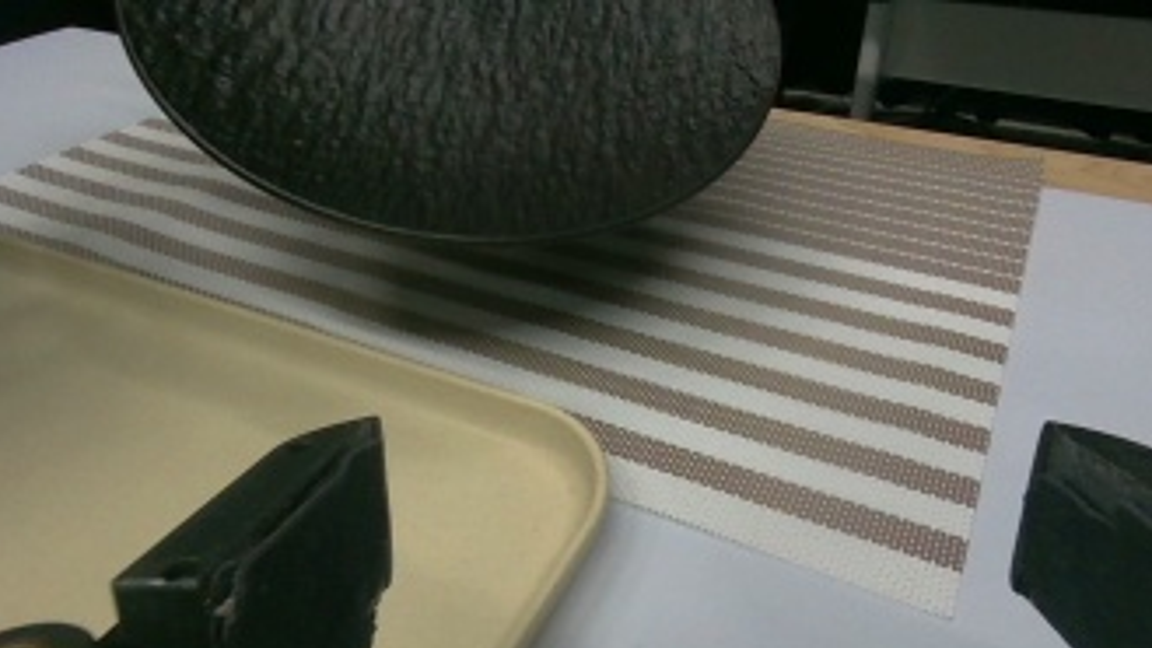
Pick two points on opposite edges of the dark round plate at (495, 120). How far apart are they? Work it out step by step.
True size ≈ 18.6 cm
Opposite edges: (176, 120), (761, 120)
Size in the image = 761 − 176 = 585 px
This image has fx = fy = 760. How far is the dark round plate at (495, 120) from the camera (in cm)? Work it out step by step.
Depth = focal length × true size ÷ size in the image = 760 × 18.6 ÷ 585 = 24.2 cm
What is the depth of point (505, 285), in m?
0.285
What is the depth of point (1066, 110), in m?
1.497
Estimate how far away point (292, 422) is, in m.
0.226
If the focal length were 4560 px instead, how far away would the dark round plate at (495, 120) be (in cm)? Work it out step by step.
Depth = focal length × true size ÷ size in the image = 4560 × 18.6 ÷ 585 = 145.0 cm
